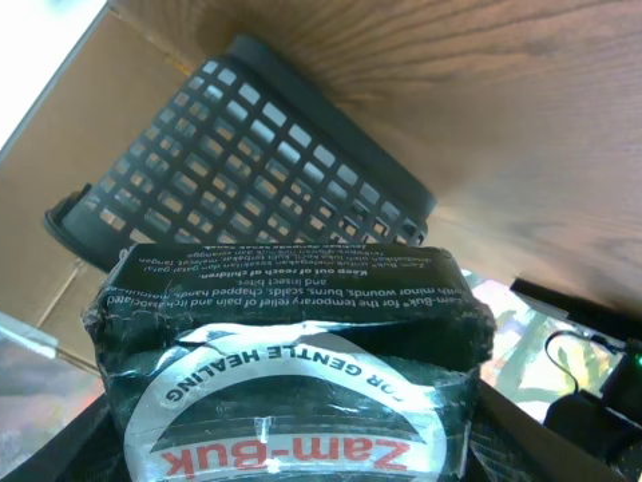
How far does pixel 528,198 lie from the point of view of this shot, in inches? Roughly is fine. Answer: 16
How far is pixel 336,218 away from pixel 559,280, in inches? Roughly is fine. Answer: 11
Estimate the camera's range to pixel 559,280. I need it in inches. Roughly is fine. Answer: 22
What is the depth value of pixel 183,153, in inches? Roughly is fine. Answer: 17
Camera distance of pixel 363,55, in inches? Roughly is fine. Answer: 13
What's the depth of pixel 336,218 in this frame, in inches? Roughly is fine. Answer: 19
